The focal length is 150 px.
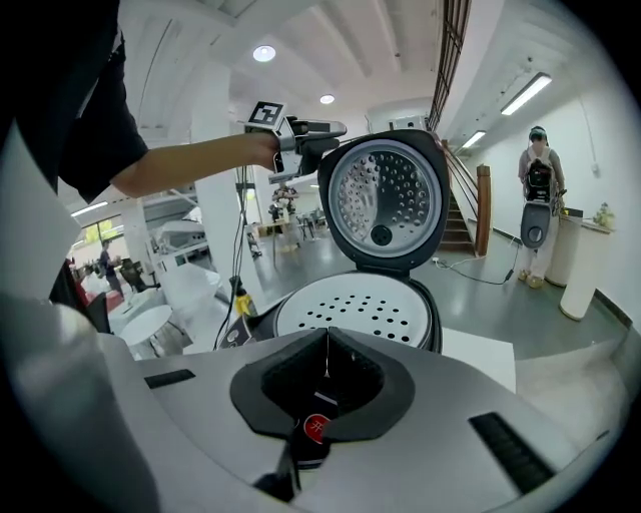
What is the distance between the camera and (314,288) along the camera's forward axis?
12.33 inches

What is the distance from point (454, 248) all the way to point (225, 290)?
300.2cm

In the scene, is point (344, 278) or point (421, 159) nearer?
point (421, 159)

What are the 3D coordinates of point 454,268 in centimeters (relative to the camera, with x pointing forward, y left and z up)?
(155.8, -157.2, -15.9)

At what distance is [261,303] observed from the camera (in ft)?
4.263

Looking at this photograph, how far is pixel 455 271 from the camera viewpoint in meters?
1.498

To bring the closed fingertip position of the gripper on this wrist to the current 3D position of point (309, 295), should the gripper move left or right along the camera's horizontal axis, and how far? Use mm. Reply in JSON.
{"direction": "left", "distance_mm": 30}

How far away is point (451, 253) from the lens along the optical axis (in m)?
1.881

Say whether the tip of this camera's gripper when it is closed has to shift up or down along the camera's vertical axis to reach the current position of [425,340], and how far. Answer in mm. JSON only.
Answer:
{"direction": "down", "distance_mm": 44}

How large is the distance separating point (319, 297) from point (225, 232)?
3.450 ft

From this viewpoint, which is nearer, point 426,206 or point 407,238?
point 426,206

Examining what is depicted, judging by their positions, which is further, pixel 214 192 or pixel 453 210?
pixel 453 210

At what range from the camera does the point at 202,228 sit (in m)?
1.093

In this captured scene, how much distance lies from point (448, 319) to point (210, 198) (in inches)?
79.46

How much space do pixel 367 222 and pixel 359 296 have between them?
160 millimetres

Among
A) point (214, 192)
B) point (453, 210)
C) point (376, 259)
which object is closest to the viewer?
point (376, 259)

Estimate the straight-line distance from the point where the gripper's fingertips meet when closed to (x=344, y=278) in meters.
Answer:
0.227

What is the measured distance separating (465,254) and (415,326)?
8.048 ft

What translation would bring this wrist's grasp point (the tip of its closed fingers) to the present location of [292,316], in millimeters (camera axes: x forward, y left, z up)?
(148, 56, -56)

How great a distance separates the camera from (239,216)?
1.072 metres

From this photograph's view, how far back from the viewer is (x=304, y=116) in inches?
211.50

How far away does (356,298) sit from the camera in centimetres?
31.4

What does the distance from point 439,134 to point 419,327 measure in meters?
4.871

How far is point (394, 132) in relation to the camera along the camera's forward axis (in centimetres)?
19.6

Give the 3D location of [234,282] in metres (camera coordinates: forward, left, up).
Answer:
(0.378, 0.260, -0.075)

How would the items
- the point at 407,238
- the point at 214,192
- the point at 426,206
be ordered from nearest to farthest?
1. the point at 426,206
2. the point at 407,238
3. the point at 214,192

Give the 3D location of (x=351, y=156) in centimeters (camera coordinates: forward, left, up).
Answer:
(26.2, -4.5, 19.2)
